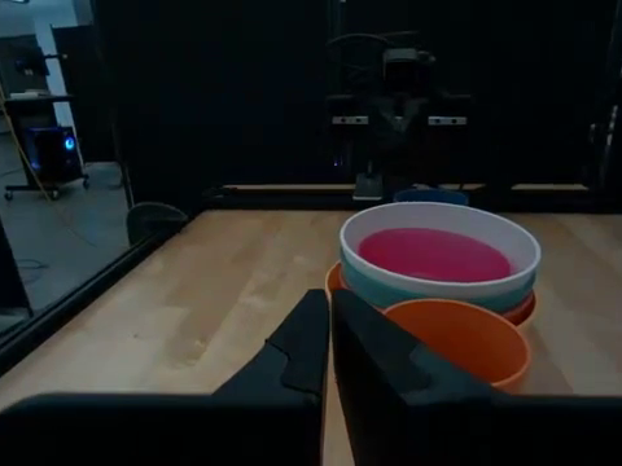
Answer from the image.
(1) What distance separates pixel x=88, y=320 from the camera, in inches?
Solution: ~17.2 in
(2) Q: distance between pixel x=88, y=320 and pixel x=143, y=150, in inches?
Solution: ~26.4 in
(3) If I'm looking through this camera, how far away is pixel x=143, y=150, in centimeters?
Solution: ~101.1 cm
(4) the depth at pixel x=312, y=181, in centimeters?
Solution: ~97.9 cm
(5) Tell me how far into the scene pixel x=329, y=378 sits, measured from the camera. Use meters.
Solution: ~0.334 m
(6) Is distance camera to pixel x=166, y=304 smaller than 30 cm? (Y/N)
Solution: N
